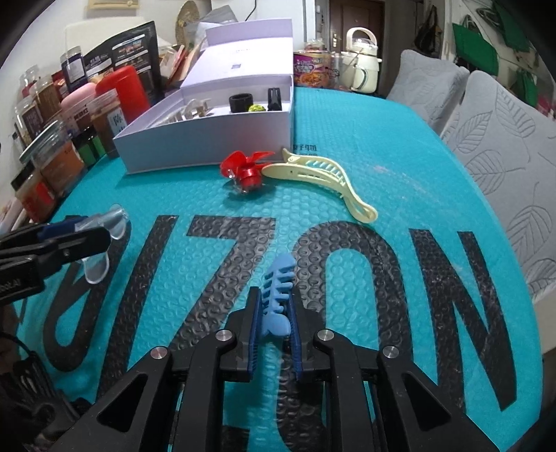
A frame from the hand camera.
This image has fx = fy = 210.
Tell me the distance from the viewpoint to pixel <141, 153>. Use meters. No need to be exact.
~0.21 metres.
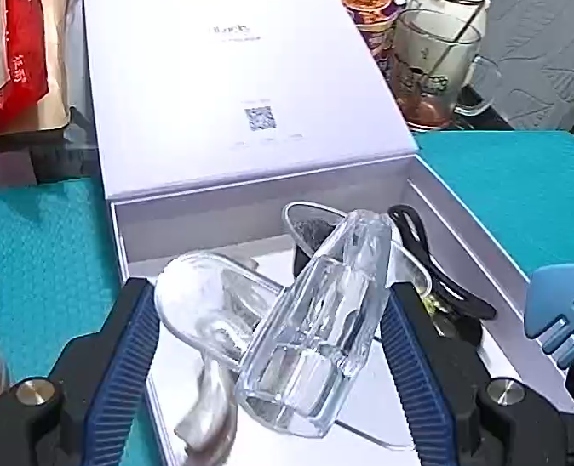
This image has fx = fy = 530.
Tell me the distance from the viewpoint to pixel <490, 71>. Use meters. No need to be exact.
~0.81 metres.
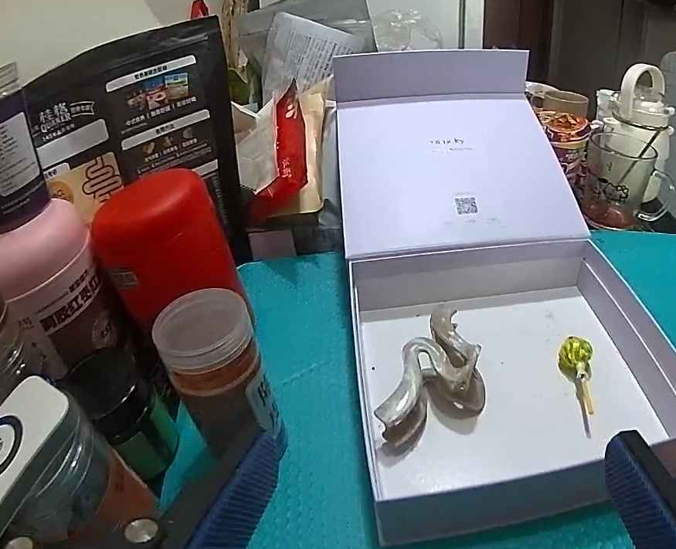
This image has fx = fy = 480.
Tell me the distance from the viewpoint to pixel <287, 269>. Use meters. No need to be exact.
~0.48 metres.
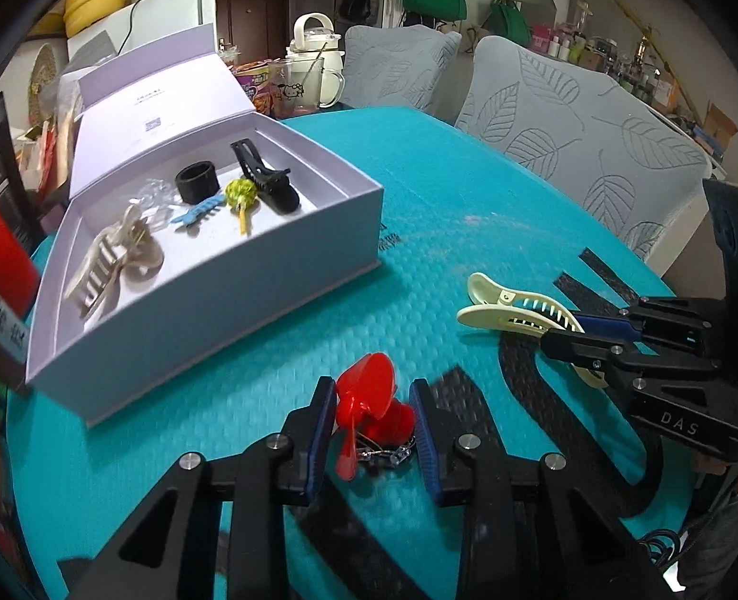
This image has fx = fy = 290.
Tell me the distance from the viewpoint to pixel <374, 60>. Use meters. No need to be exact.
~0.62 metres.
